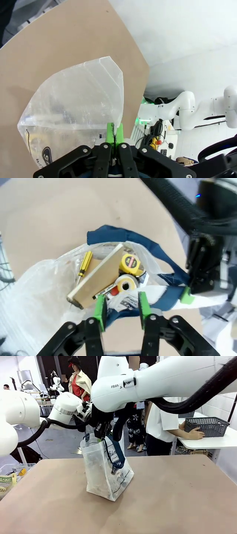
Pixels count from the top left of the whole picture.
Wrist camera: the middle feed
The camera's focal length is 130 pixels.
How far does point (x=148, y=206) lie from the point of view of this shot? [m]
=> 0.451 m from the camera.
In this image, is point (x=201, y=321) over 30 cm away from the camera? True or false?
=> True.
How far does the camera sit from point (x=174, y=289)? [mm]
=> It's 187 mm away.
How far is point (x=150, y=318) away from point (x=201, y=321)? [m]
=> Estimated: 0.600 m.
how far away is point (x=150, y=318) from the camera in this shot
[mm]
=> Maybe 101 mm.
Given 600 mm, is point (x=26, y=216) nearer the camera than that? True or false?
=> True.
